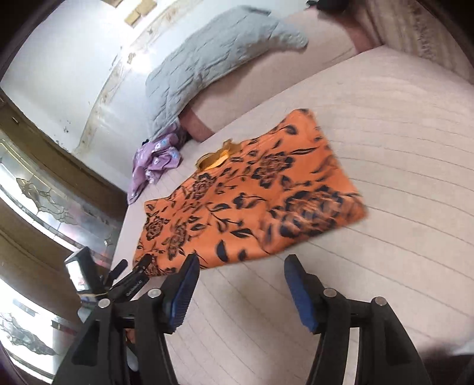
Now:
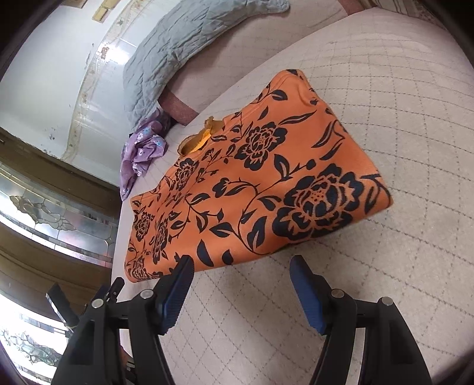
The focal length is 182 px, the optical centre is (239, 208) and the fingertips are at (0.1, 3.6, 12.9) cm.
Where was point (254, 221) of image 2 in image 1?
[266, 227]
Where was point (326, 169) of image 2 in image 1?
[319, 188]
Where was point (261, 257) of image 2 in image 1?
[270, 256]
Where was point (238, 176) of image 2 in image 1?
[253, 192]
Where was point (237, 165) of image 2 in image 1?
[253, 183]
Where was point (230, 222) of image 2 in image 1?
[250, 228]
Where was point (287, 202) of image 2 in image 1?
[288, 208]
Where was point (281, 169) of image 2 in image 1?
[285, 185]
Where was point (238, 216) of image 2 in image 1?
[256, 224]
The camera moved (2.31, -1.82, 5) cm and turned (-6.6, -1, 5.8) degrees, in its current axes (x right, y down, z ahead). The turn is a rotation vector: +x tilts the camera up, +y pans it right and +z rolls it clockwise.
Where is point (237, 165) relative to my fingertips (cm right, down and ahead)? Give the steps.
Match in image 1: (253, 183)
Lens distortion: small
With the camera's turn undone = (253, 183) rotated by (6.6, 1, -5.8) degrees = (253, 160)
Parallax in x = 253 - 237 = 16 px
Pixels from centre = 253 - 239 = 14 px
Depth = (focal length * move right - pixels from centre * move ahead) / parallax = (182 * 2.31 - 14 * 5) / 16 = (420.42 - 70) / 16 = 350.42 / 16 = 21.9 cm
Right of the camera = (x - centre x) * depth / focal length = (237 - 239) * 21.9 / 182 = -0.2 cm
Down from the camera = (y - centre y) * depth / focal length = (165 - 208) * 21.9 / 182 = -5.2 cm
From the fingertips = (right, down, depth) - fingertips = (-0.2, -5.2, 21.9) - (0.1, 3.6, 12.9) = (-0.3, -8.8, 9.0) cm
Between the fingers? no
